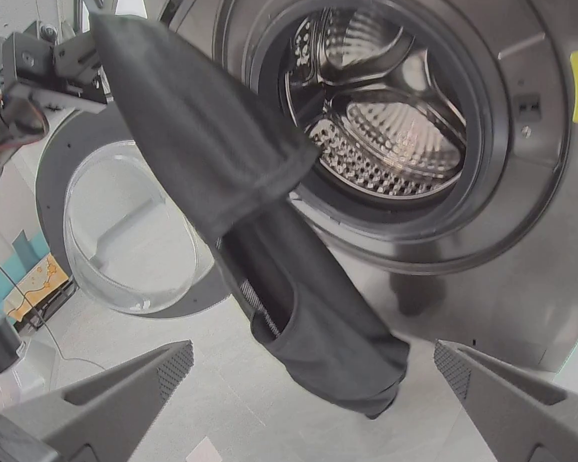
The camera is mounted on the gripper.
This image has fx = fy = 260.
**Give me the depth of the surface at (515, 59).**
Maybe 5.0in.

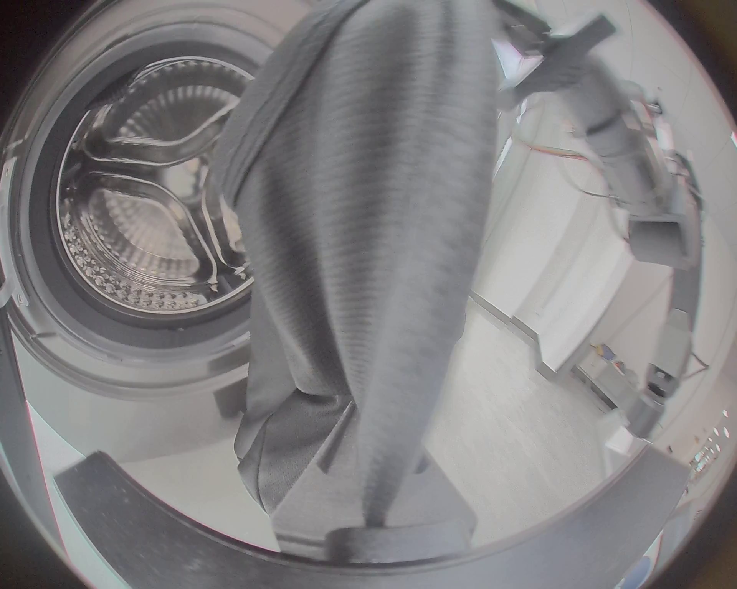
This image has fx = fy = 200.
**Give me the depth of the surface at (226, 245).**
Maybe 16.3in.

